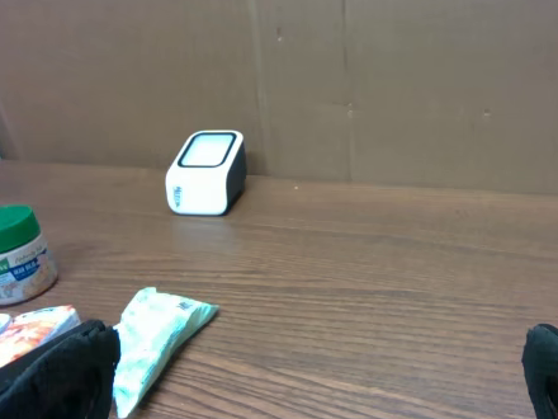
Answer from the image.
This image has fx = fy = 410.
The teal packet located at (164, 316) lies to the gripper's left.
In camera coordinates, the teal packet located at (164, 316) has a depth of 34.7 centimetres.
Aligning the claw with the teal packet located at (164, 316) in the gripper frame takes 14.1 centimetres left and 16.9 centimetres down.
